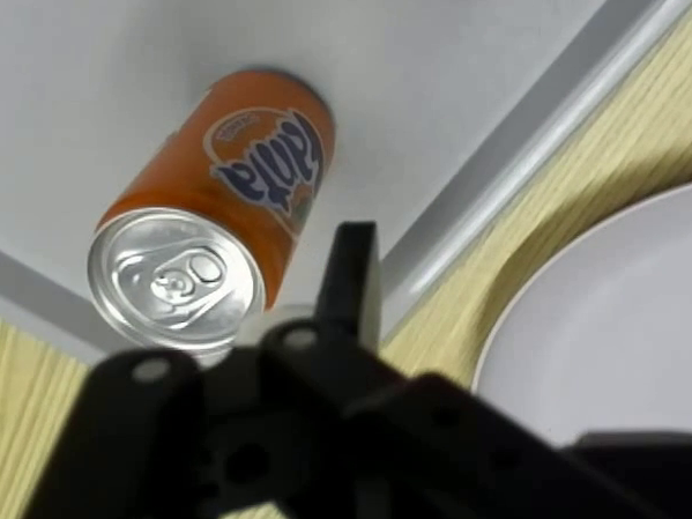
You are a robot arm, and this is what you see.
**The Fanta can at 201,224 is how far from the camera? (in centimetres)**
23.9

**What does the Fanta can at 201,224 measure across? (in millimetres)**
54

